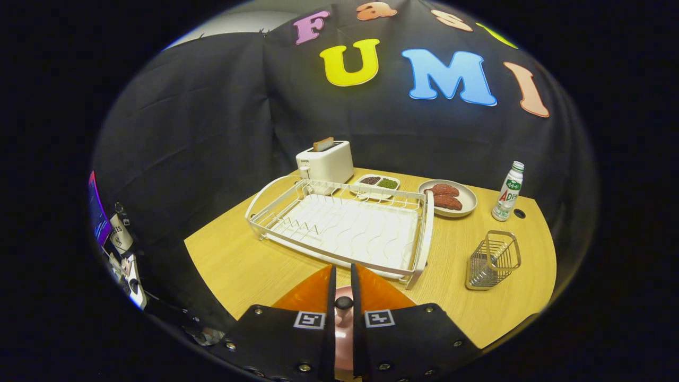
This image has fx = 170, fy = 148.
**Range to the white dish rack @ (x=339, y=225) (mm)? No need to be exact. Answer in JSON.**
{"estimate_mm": 436}

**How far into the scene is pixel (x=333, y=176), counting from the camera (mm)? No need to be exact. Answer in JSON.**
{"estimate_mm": 583}

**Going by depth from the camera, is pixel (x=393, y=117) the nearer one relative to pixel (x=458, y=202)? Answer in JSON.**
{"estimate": false}

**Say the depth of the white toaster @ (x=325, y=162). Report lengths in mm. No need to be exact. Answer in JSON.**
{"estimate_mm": 527}

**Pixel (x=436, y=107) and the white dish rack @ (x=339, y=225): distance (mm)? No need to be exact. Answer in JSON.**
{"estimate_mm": 590}

